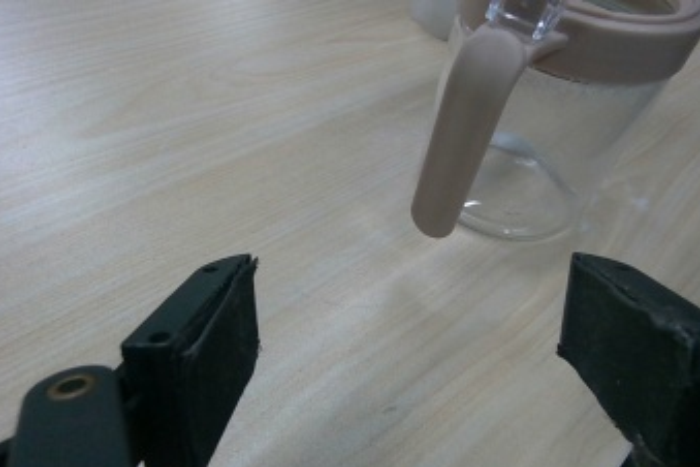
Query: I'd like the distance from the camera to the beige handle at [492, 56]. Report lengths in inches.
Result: 4.7 in
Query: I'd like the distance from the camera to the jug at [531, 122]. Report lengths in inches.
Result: 6.1 in
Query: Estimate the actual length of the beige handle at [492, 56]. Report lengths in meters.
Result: 0.067 m
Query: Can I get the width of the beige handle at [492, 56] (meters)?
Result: 0.017 m
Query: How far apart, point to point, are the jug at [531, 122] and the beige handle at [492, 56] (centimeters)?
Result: 4.2 cm
